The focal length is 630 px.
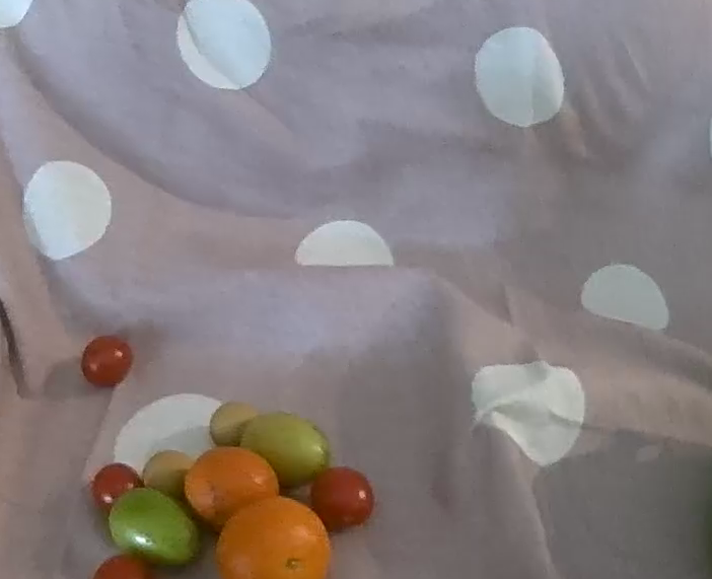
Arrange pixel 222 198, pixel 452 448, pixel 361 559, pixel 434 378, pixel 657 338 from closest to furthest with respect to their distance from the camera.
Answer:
pixel 361 559
pixel 452 448
pixel 434 378
pixel 657 338
pixel 222 198

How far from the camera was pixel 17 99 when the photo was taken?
1.284 feet

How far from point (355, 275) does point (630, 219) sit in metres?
0.220

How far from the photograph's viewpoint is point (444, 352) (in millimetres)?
331

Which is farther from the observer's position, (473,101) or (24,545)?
(473,101)

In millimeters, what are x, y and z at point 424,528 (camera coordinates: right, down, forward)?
(31, 107, 265)

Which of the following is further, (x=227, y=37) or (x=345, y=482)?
(x=227, y=37)

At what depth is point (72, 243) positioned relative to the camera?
1.265 feet

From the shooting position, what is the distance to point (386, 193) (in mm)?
439

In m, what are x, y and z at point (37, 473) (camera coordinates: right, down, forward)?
(-0.176, 0.091, 0.300)

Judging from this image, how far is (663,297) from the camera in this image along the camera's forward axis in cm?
43.0

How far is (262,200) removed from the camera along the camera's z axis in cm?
43.6

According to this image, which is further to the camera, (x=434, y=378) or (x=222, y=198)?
(x=222, y=198)

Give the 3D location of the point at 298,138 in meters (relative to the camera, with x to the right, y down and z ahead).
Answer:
(-0.039, -0.105, 0.420)

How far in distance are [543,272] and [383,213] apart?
123 mm

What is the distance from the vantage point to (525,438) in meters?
0.284

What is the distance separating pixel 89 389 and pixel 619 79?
41.5 cm

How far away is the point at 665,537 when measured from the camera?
25.5cm

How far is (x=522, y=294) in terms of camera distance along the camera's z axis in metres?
0.432

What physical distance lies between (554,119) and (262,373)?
267 millimetres

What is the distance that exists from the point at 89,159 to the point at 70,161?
0.046ft

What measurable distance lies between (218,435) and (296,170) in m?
0.201

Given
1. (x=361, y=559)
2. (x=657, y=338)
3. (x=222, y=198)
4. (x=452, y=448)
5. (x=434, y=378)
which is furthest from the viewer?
(x=222, y=198)
